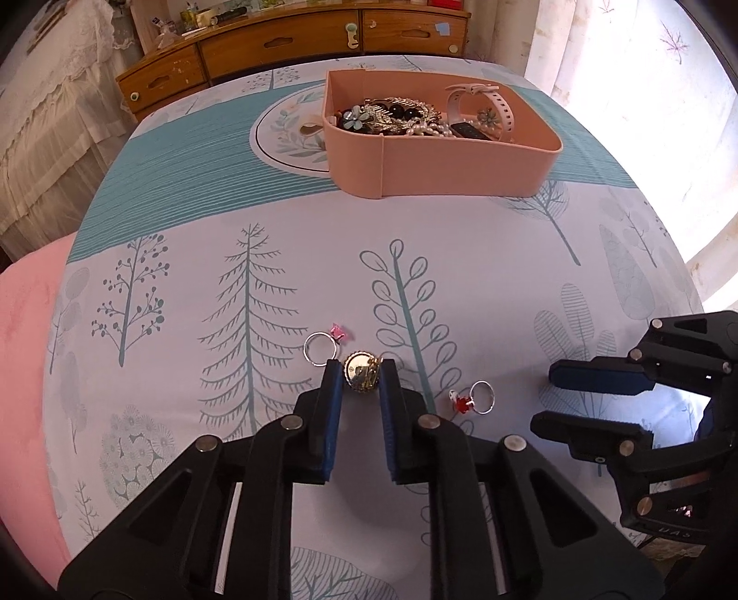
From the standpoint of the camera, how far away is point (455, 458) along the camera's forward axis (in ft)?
0.199

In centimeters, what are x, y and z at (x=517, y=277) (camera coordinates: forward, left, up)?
(15.1, -9.3, 0.7)

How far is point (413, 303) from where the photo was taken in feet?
0.479

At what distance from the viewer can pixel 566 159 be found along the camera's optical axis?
0.213m

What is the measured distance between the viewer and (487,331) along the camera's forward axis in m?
0.137

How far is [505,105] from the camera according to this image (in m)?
0.160

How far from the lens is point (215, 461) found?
0.191 ft

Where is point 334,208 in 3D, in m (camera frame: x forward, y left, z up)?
(0.178, 0.018, 0.053)

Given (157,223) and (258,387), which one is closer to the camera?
(258,387)

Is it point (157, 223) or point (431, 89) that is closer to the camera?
point (157, 223)

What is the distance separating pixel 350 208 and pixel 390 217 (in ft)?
0.087

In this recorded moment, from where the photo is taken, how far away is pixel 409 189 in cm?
17.6

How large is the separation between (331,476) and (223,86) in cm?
50.2

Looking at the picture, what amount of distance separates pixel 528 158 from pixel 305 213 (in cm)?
15.4

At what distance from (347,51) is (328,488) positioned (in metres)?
0.975

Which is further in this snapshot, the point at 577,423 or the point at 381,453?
the point at 381,453

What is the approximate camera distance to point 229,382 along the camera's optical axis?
128 millimetres

